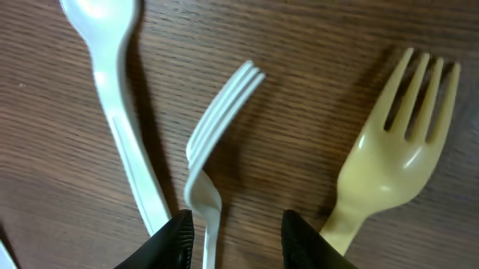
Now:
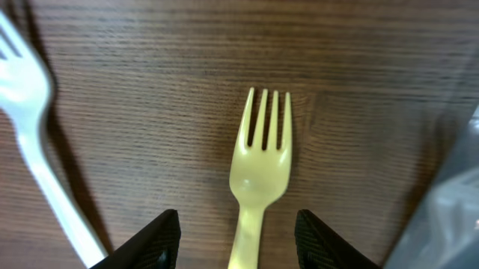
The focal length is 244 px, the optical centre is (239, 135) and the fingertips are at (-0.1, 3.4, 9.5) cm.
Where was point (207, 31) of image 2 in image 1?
out of view
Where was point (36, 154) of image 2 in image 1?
[113, 97]
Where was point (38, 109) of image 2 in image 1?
[117, 44]
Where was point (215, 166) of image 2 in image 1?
[317, 149]
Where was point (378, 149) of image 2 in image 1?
out of view
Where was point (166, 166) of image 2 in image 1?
[254, 139]
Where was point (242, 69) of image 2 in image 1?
[399, 20]
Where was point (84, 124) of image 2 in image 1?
[165, 68]
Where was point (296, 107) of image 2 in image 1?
[462, 87]
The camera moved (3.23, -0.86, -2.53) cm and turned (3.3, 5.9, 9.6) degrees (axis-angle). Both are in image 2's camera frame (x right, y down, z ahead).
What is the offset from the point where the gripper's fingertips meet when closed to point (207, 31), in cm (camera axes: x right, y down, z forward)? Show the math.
Same point in image 1: out of view, so can't triangulate
Depth by eye ≈ 9.7 cm
Right of the camera = (x - centre x) * depth / focal length = (207 - 239) * 9.7 / 244 = -1.3 cm
Down from the camera = (y - centre y) * depth / focal length = (31 - 135) * 9.7 / 244 = -4.1 cm
Offset = (right, down, depth) - fingertips = (-1.3, -4.1, 9.7) - (-0.1, 3.4, 9.5) = (-1.2, -7.5, 0.2) cm
Between the fingers? no
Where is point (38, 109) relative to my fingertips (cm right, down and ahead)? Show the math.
Same point in image 1: (117, 44)
Lens distortion: small
Without the rotation = (117, 44) rotated by (-3.3, -5.9, -9.6) degrees = (73, 79)
Disparity in x = 73 - 38 = 35 px
Pixels from centre = 73 - 239 = -166 px
Depth = (focal length * move right - pixels from centre * move ahead) / disparity = (244 * 3.23 - (-166) * (-2.53)) / 35 = (788.12 - 419.98) / 35 = 368.14 / 35 = 10.5 cm
Right of the camera ≈ -8.8 cm
Down from the camera ≈ -1.1 cm
Offset = (right, down, depth) - fingertips = (-8.8, -1.1, 10.5) - (-0.1, 3.4, 9.5) = (-8.7, -4.5, 1.0) cm
Between the fingers? no
